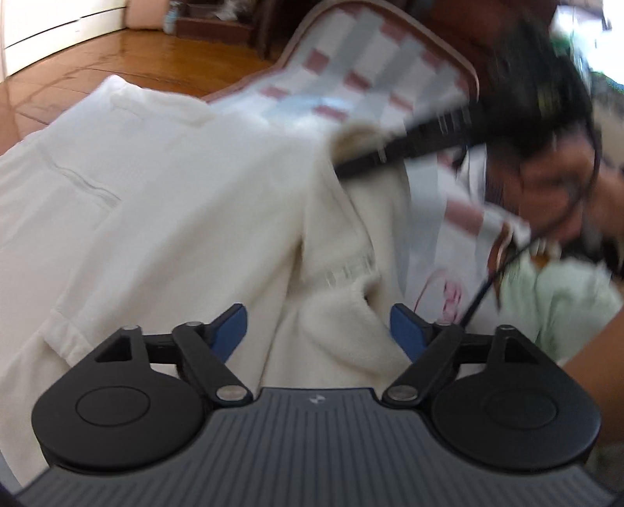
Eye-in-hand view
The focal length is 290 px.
Prompt: I'm wondering how far the surface at (326,82) is from the surface at (513,193). I need it in cm.
Response: Roughly 60 cm.

Prompt: I'm wondering how far the surface at (328,55) is from the surface at (137,147). I need it in cm.
Response: Roughly 52 cm.

Prompt: I'm wondering how far the surface at (171,67) is from the surface at (163,121). I need it in cm.
Response: Roughly 43 cm.

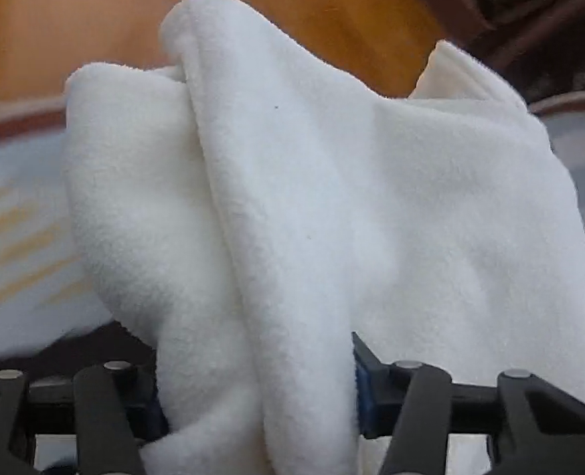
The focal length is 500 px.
Prompt: I'm wondering how far the surface at (578,424) is from the surface at (359,25). I need it in cm.
Response: Roughly 61 cm.

Prompt: I'm wondering how far the surface at (139,290) is from the surface at (428,3). I need it in cm.
Response: Roughly 100 cm.

Prompt: I'm wondering how far the surface at (185,295) is from the surface at (440,466). I need it in cm.
Response: Roughly 7 cm.

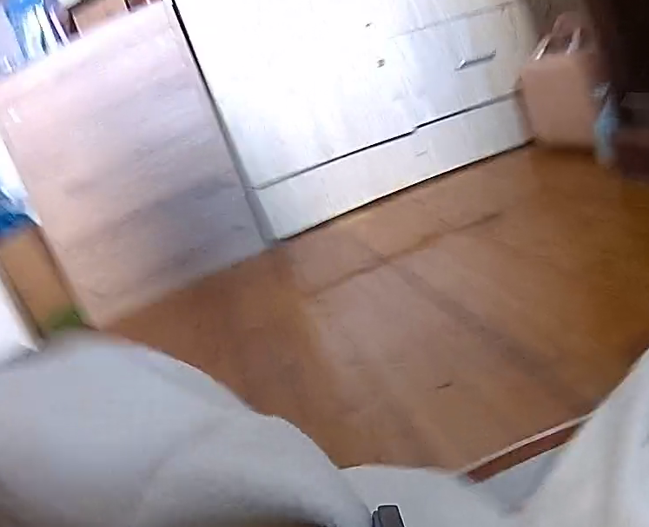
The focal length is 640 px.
Prompt: I'm wondering how far the surface at (401,135) is from the surface at (578,360). I need it in cm.
Response: Roughly 90 cm.

Prompt: I'm wondering how far the surface at (518,3) is from the surface at (201,218). I need it in cm.
Response: Roughly 85 cm.

Prompt: I'm wondering how far the surface at (393,74) is from the surface at (466,307). I need it in cm.
Response: Roughly 75 cm.

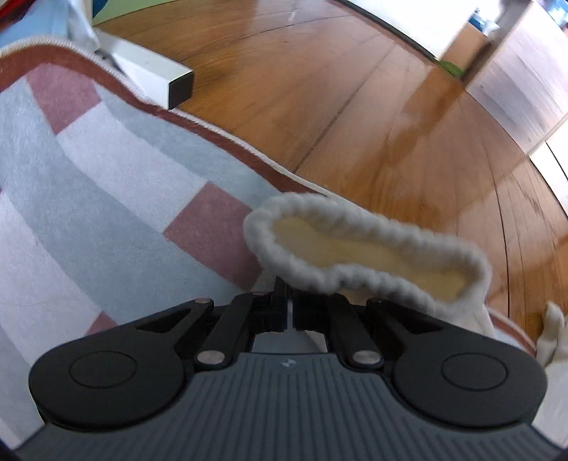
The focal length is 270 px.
Prompt: I'm wondering how far the surface at (170,262) is from the surface at (233,260). I need it in cm.
Response: Roughly 4 cm.

Prompt: I'm wondering how far the surface at (384,39) is from the surface at (354,141). I need it in cm.
Response: Roughly 66 cm.

Prompt: I'm wondering how far the surface at (360,67) is from the surface at (76,112). I need it in cm.
Response: Roughly 48 cm.

